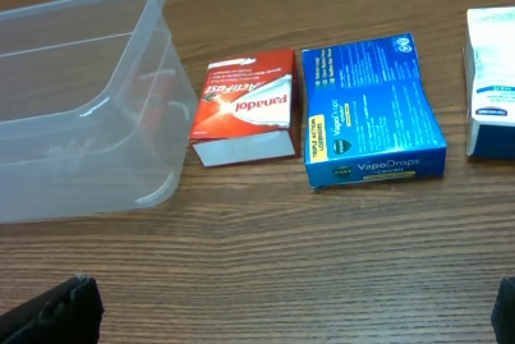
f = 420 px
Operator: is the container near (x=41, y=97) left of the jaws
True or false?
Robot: True.
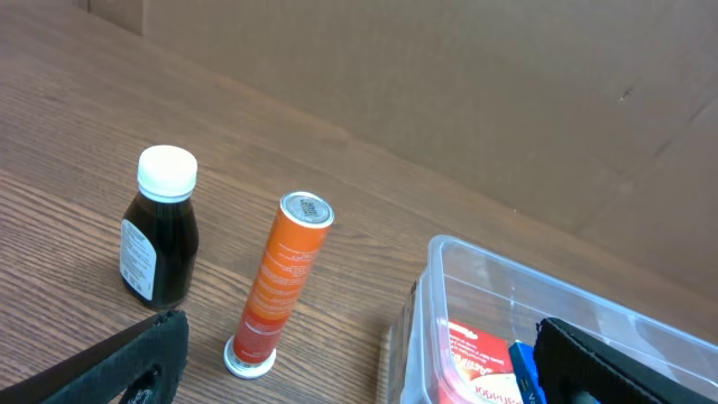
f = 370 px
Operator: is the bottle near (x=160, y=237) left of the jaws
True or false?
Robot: True.
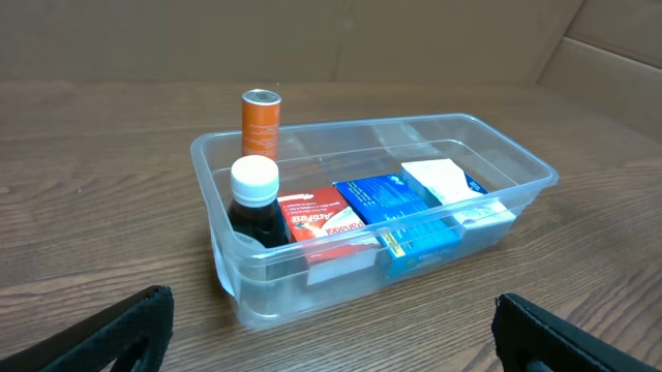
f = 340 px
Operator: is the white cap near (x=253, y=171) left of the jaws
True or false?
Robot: True.
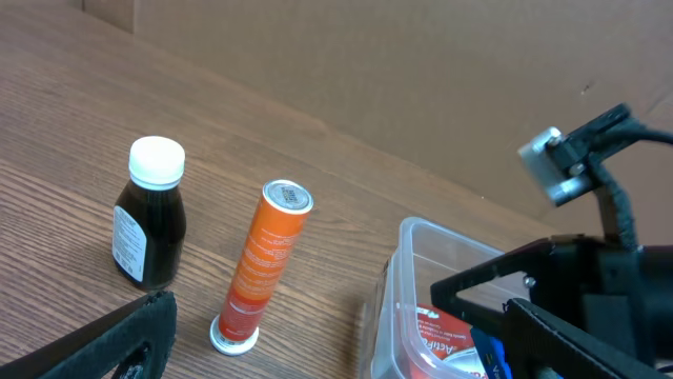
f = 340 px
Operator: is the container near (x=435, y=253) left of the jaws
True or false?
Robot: False.
